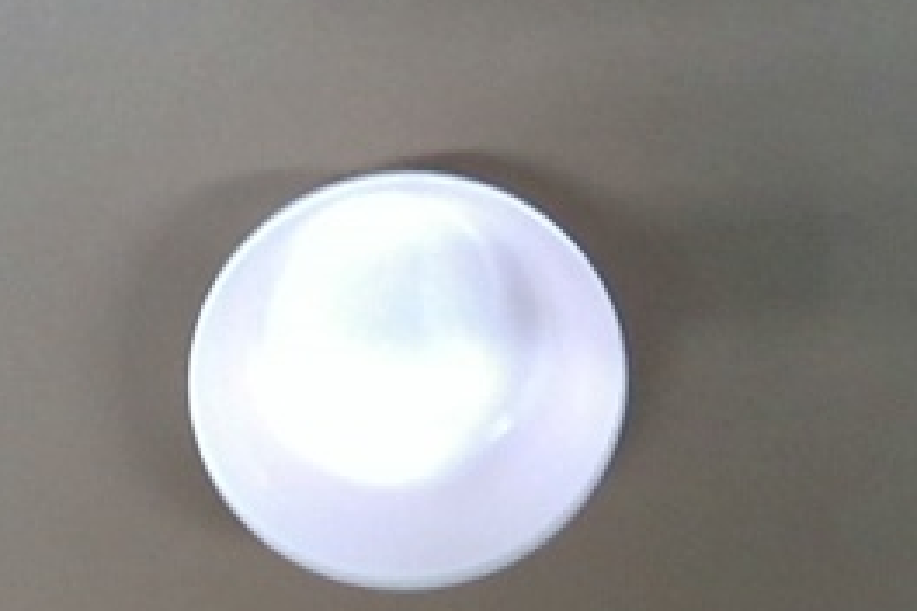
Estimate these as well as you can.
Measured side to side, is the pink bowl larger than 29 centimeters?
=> No.
